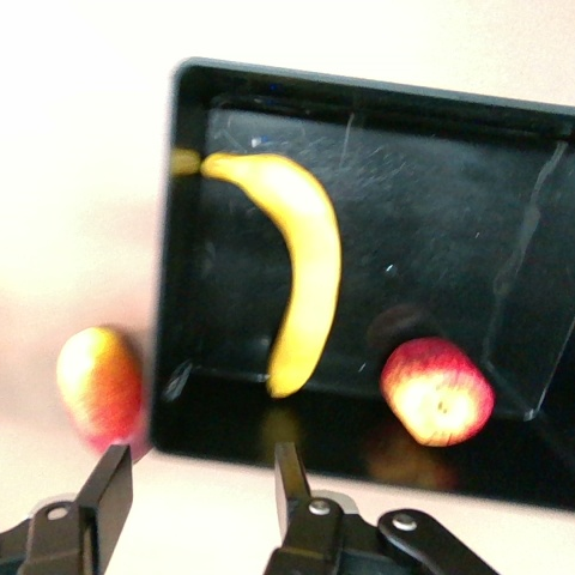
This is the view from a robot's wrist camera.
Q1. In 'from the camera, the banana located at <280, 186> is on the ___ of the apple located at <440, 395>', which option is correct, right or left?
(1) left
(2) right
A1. 1

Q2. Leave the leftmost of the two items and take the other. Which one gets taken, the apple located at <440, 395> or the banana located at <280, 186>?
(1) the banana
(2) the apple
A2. 2

